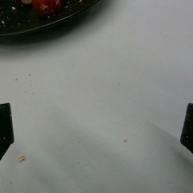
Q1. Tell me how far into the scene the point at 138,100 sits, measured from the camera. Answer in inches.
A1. It's roughly 5.1 in from the lens.

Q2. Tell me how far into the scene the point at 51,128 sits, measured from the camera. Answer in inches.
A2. It's roughly 4.8 in from the lens.

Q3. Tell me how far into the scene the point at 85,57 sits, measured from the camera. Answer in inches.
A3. It's roughly 6.3 in from the lens.

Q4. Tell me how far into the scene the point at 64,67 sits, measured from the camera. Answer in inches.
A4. It's roughly 6.1 in from the lens.

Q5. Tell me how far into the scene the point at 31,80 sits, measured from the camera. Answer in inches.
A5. It's roughly 5.9 in from the lens.

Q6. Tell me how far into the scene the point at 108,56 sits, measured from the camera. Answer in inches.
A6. It's roughly 6.2 in from the lens.

